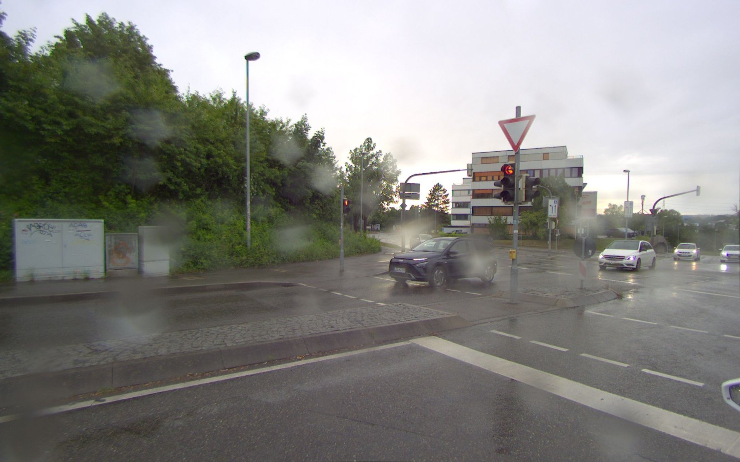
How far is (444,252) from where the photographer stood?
11.8 meters

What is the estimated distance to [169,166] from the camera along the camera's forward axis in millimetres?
14379

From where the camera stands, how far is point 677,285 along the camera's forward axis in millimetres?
12094

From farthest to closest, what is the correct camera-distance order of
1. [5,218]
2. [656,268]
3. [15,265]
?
[656,268]
[5,218]
[15,265]

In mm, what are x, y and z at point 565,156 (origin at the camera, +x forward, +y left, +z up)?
(65517, -33210, 12830)

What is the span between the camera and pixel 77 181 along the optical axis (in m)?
12.7

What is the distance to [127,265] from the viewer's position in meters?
10.9

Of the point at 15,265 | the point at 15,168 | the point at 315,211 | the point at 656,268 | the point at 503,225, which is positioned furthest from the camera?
the point at 503,225

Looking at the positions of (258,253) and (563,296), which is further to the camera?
(258,253)

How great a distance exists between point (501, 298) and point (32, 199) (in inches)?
571

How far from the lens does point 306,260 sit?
17.6 metres

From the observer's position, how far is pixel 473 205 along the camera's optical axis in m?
73.5

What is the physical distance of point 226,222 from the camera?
16.5m

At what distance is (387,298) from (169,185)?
32.1ft

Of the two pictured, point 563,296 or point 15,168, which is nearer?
point 563,296

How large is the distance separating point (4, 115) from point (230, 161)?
7.50 metres

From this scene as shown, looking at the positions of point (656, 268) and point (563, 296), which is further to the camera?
point (656, 268)

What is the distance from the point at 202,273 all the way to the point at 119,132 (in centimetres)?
552

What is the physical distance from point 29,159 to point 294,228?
10.9 m

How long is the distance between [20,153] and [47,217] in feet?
12.7

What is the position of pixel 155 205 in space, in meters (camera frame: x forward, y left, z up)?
(14.74, 8.44, 1.04)

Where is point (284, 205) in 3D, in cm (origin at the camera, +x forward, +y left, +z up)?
(2367, 551, 168)

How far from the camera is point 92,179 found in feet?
43.7
